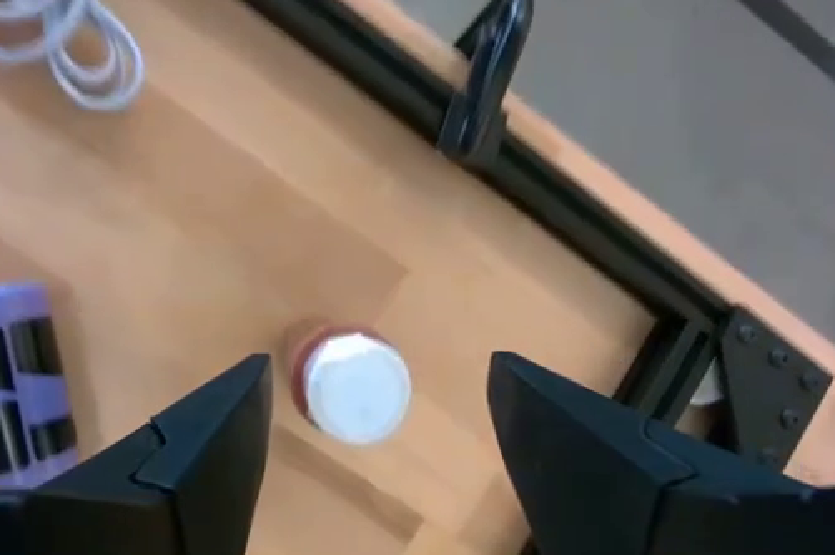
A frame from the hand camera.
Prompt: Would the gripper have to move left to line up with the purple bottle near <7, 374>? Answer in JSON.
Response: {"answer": true}

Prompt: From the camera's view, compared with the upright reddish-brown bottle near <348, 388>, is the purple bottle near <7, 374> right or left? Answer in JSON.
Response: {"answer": "left"}

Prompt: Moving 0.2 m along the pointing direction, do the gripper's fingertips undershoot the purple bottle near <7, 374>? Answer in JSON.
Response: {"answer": false}

